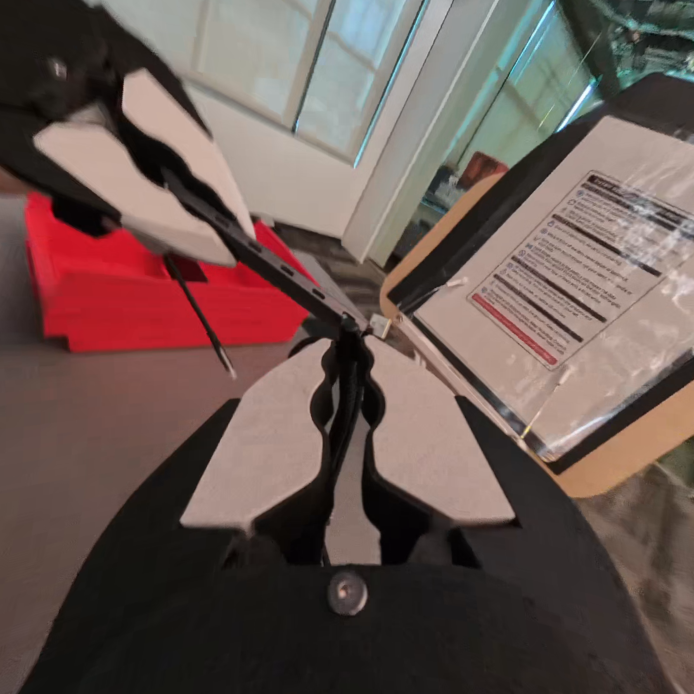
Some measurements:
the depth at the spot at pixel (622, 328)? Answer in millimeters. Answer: approx. 307 millimeters
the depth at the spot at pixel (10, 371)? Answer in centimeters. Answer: approx. 29.8 centimeters
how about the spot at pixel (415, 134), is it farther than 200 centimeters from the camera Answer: yes
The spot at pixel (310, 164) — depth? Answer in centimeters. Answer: approx. 305.0 centimeters
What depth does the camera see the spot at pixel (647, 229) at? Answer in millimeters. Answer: approx. 314 millimeters
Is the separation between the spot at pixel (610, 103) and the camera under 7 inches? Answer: no
